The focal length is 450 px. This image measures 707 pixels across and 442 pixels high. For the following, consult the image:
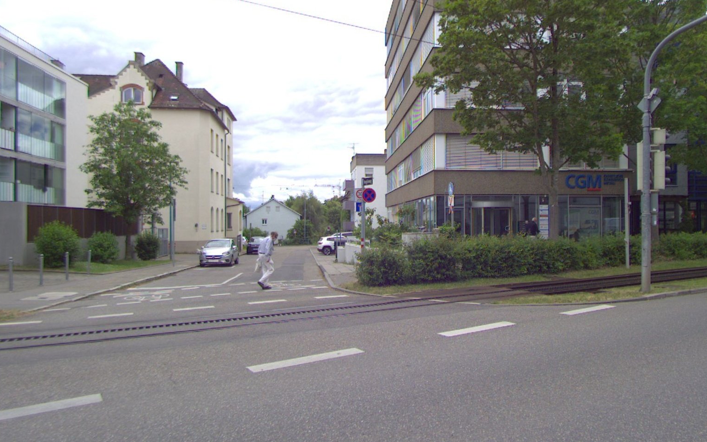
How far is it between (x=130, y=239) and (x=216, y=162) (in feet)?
57.1

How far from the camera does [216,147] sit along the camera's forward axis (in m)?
44.3

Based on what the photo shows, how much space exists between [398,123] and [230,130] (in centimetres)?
2324

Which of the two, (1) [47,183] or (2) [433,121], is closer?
(2) [433,121]

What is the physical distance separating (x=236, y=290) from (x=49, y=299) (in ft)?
13.5

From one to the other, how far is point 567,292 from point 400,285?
375cm

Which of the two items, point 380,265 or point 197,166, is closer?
point 380,265

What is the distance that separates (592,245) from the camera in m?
16.2

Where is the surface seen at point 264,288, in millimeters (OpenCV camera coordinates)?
(-2246, 1637, 11495)

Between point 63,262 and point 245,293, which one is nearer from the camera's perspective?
point 245,293

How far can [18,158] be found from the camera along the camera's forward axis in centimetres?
2696

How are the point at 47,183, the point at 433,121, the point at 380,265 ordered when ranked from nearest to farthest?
1. the point at 380,265
2. the point at 433,121
3. the point at 47,183

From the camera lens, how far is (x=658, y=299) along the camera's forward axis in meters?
9.07

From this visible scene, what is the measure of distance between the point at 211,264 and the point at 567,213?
20202 mm

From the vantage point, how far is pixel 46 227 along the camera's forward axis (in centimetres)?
1780

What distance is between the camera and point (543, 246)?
48.8 ft

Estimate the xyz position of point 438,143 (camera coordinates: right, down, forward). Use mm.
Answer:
(4788, -4196, 25614)

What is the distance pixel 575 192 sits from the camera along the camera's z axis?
25906mm

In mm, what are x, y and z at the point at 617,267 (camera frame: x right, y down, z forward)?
(9256, 1568, 15980)

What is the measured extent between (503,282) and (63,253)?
46.6 ft

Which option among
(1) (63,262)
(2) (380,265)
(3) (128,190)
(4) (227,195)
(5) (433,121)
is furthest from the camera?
(4) (227,195)

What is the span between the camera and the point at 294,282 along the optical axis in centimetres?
1301

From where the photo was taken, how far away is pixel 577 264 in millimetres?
15866
